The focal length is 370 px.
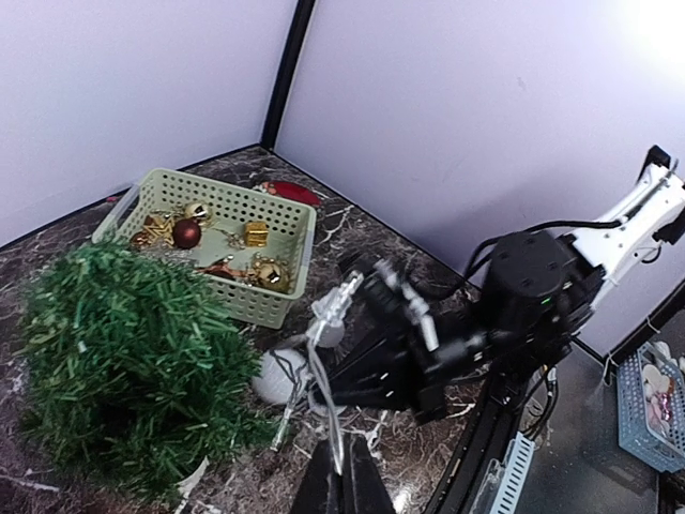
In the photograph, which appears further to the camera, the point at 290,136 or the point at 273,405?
the point at 290,136

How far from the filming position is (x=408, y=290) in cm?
26.8

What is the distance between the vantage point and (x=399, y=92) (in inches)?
27.92

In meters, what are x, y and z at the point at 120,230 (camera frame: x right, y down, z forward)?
(-0.315, -0.040, 0.480)

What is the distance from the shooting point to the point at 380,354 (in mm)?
281

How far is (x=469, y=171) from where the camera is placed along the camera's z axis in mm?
703

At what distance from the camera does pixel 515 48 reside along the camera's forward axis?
21.26 inches

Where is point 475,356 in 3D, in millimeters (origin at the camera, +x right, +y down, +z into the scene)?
(117, 80, 279)

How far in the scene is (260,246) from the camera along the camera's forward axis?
2.004ft

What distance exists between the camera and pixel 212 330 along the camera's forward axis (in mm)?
195

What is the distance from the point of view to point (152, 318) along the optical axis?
17.6 cm

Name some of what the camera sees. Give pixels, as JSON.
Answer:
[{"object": "wire", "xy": [328, 398]}]

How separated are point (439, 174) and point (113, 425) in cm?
72.4

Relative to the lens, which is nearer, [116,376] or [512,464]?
[116,376]

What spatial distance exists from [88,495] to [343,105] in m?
0.846

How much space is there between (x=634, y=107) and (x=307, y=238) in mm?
621

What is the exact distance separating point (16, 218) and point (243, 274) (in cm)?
41.8
